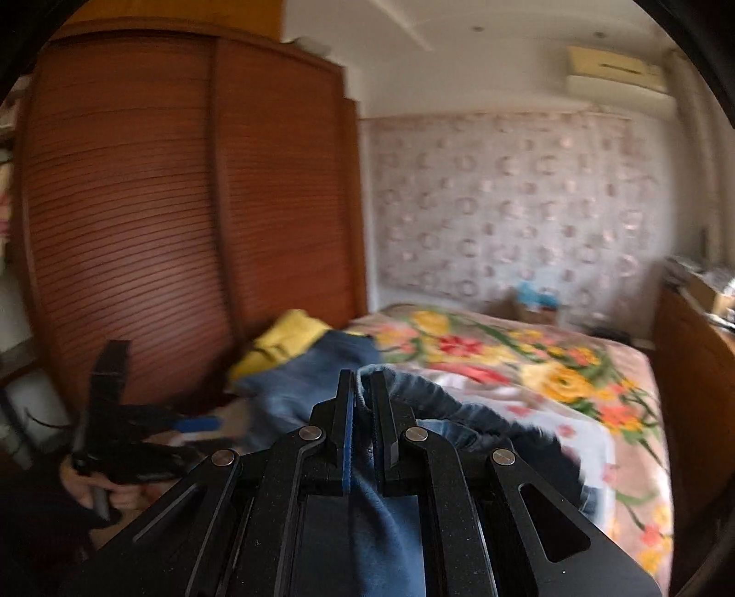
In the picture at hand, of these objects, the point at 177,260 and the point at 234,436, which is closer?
the point at 234,436

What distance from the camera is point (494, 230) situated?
182.4 centimetres

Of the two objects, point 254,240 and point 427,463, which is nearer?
point 427,463

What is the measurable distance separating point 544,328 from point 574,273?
710 millimetres

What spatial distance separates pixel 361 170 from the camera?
2.24m

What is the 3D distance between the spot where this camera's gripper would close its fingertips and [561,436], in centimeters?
45.0

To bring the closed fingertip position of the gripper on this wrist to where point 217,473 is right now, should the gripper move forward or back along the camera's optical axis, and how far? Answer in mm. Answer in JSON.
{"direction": "back", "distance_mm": 69}

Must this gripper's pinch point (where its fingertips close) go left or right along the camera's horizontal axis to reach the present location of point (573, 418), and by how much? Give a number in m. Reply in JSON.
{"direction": "right", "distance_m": 0.397}

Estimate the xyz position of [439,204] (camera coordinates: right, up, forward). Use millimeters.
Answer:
(600, 752, 1983)

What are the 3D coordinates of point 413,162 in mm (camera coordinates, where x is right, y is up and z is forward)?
(415, 1098, 1976)

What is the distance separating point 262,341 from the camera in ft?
2.73

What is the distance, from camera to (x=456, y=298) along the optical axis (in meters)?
2.16

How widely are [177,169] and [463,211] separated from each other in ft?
5.98

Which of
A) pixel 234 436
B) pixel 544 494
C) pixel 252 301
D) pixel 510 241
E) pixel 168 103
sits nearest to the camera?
pixel 544 494

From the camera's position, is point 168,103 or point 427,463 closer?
point 427,463

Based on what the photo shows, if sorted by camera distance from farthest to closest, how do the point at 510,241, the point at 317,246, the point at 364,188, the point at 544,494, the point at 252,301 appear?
the point at 364,188 > the point at 510,241 > the point at 317,246 > the point at 252,301 > the point at 544,494

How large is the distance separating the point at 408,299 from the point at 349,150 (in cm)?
141.5

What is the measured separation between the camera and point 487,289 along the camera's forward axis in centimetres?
199.1

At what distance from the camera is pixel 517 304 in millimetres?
1806

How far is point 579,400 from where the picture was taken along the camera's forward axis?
73.5 cm

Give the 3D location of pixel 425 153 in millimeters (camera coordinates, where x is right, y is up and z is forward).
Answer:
(495, 1147, 1899)

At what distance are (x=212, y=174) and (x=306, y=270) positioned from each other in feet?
1.92

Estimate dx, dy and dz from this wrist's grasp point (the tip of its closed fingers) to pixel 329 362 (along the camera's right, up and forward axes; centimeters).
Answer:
(-6.6, -8.7, 46.5)

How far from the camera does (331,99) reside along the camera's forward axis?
1.12m

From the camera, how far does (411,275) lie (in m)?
2.32

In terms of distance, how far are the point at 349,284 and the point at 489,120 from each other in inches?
60.40

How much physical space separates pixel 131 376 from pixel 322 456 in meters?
0.95
